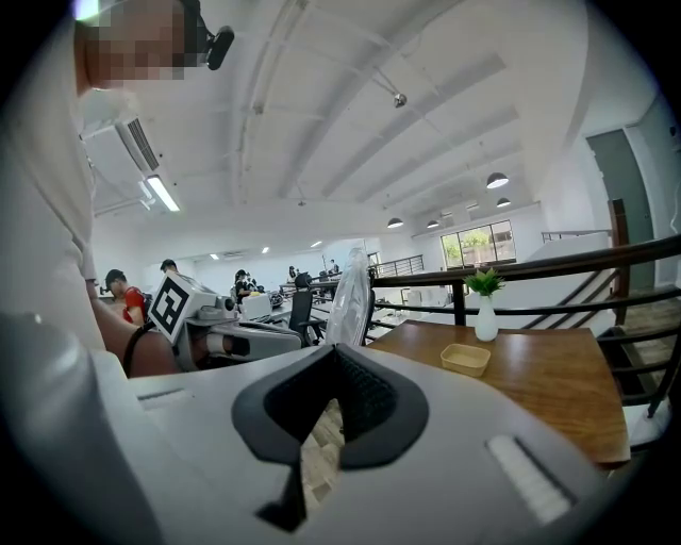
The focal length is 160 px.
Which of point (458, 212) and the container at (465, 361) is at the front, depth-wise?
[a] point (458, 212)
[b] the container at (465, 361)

b

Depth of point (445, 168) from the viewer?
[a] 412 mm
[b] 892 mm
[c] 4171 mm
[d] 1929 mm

c

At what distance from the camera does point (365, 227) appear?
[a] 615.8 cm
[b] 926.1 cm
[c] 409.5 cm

a

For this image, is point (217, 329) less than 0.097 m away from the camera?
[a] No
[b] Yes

a

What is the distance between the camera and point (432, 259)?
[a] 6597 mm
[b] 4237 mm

a

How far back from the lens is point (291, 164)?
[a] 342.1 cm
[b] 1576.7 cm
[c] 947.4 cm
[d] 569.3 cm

a

